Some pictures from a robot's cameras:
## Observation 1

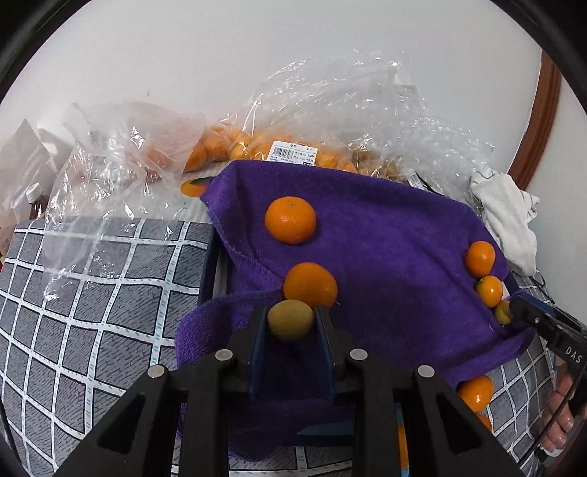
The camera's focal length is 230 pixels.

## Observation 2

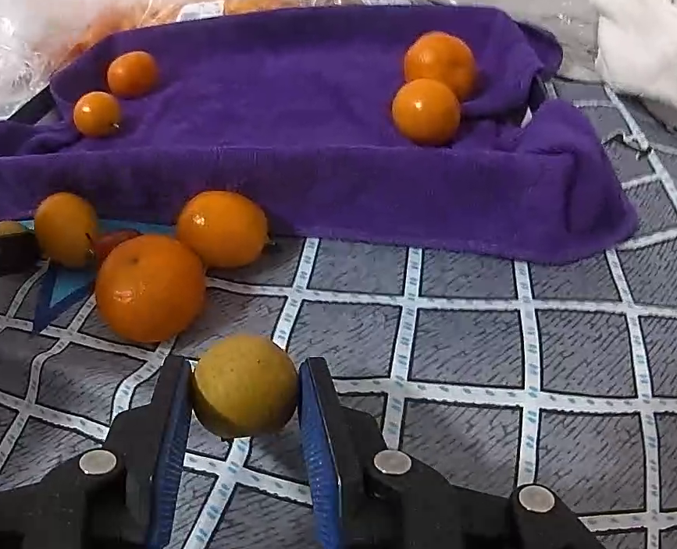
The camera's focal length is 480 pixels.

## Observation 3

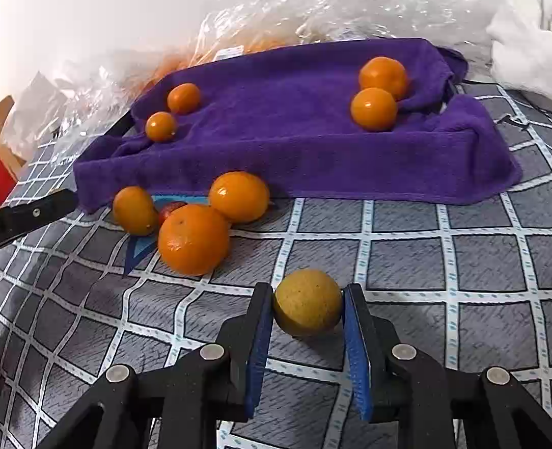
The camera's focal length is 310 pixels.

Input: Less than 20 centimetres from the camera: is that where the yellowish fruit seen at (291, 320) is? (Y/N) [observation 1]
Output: Y.
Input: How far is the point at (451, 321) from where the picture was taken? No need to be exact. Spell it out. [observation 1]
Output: Sixteen centimetres.
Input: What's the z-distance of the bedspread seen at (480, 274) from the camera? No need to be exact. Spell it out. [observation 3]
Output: Twelve centimetres.
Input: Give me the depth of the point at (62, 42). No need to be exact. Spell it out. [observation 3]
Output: Fifty-three centimetres.
